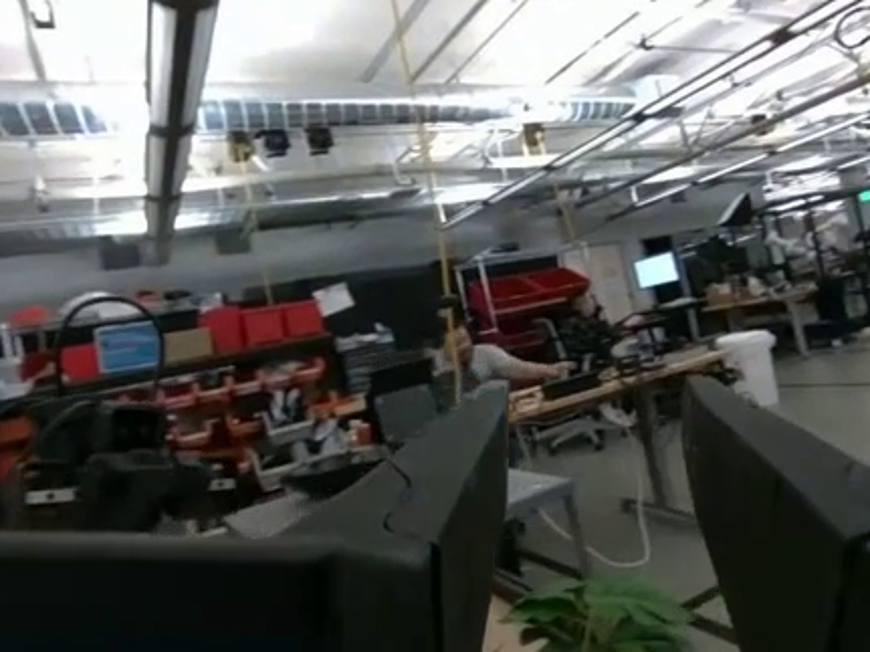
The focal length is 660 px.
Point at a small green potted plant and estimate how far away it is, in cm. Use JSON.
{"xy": [598, 614], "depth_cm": 35.4}
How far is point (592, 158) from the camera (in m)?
5.316
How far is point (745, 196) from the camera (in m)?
5.557
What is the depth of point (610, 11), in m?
3.847
